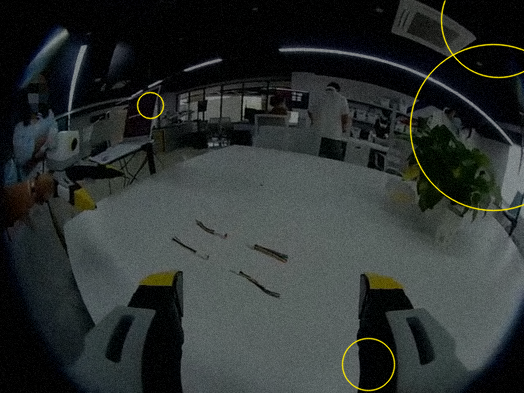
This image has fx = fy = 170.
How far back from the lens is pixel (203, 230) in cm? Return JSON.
{"value_cm": 35.2}
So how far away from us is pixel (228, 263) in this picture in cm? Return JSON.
{"value_cm": 27.9}
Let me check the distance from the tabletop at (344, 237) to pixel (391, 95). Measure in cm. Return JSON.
{"value_cm": 624.6}
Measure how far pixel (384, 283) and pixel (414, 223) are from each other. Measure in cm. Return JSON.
{"value_cm": 50.6}
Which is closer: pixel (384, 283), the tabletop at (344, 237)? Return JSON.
{"value": "pixel (384, 283)"}
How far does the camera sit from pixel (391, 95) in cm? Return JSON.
{"value_cm": 385.6}
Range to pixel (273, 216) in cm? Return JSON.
{"value_cm": 41.9}
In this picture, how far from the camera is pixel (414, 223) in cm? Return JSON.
{"value_cm": 40.1}
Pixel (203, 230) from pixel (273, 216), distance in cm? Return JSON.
{"value_cm": 17.0}
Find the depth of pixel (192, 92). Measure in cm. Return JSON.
{"value_cm": 530.2}
